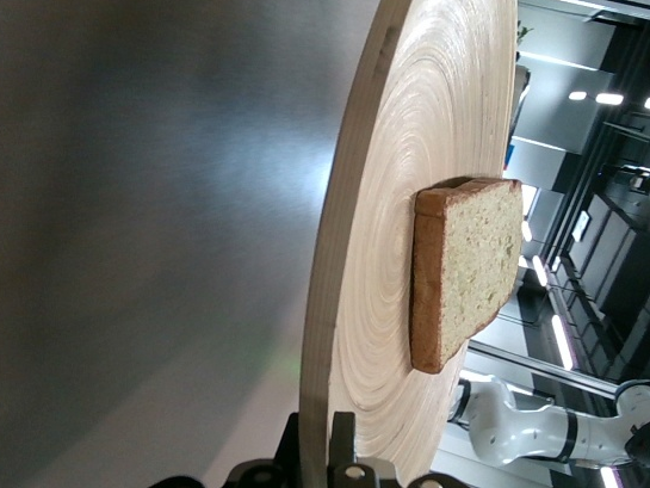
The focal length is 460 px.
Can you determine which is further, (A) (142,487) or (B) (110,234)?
(A) (142,487)

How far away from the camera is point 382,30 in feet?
0.41

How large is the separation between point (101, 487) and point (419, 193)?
177mm

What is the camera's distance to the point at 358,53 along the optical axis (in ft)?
1.13

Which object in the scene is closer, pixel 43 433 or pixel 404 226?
pixel 43 433

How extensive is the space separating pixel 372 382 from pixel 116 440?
105 millimetres

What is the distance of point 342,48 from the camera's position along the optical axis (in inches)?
12.07

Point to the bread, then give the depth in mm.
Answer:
[460, 272], 239 mm

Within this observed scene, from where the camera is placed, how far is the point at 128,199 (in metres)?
0.14

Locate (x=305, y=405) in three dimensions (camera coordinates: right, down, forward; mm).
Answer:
(-5, 45, 129)

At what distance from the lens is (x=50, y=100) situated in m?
0.11

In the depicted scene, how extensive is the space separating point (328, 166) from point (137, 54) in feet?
0.76

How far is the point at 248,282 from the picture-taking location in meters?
0.26

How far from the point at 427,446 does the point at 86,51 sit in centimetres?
28.7

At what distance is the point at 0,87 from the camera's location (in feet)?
0.32

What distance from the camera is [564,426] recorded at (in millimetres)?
959

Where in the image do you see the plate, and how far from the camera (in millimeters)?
(371, 247), 178 millimeters

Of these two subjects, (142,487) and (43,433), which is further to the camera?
(142,487)

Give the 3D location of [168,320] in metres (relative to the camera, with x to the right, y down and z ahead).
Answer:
(-0.063, 0.031, 0.190)
